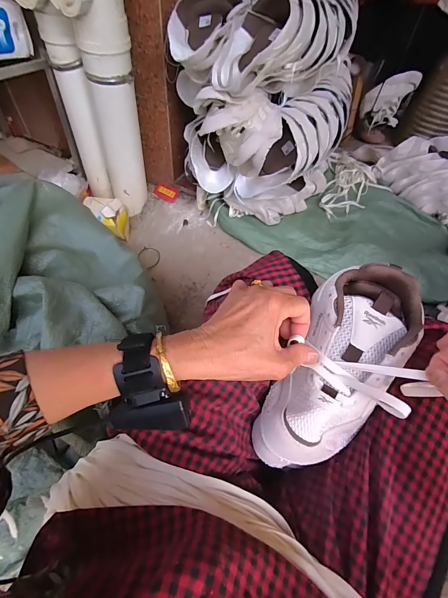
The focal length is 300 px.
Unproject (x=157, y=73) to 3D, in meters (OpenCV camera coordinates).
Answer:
(-0.168, -0.572, 0.774)

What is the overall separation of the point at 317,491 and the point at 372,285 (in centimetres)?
23.3

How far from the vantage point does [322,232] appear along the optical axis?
0.902 metres

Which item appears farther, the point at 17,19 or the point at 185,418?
the point at 17,19

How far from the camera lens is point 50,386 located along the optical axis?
23.3cm

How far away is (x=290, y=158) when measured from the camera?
728 mm

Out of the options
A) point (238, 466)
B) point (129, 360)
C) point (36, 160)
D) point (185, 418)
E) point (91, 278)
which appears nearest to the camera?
point (129, 360)

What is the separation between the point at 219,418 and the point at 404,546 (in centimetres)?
20.0

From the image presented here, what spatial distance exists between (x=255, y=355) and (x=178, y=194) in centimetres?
88.5

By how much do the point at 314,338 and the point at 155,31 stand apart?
0.803 m

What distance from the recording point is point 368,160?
111.2 centimetres

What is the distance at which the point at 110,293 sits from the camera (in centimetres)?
56.8

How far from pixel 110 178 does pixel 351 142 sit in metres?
0.927

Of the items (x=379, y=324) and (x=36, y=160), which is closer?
(x=379, y=324)

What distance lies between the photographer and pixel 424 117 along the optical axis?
1113 mm

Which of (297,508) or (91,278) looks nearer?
(297,508)

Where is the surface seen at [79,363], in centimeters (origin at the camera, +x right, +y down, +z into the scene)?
(-11.6, 5.2, 24.5)

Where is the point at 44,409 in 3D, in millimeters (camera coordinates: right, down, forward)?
(-137, 84, 232)

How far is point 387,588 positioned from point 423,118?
1.381 meters

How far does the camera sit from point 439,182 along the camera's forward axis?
3.005 feet

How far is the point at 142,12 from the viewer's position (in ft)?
2.255

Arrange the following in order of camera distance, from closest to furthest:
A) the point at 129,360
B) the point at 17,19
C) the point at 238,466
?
the point at 129,360 → the point at 238,466 → the point at 17,19

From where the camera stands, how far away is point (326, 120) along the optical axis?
689 mm
